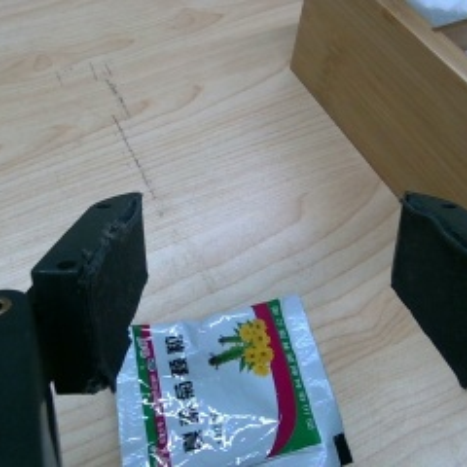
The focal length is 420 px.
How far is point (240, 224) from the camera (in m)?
0.207
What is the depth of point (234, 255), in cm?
19.8
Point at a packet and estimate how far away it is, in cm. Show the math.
Location: (230, 399)
Opposite edges: (117, 400), (328, 379)
Size in pixels = √((328 − 117)² + (400 − 379)²) = 212 px
Actual size ≈ 8.1 cm
Distance = focal length × actual size ÷ size in pixels = 420 × 8.1 ÷ 212 = 16.0 cm
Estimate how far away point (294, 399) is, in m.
0.160
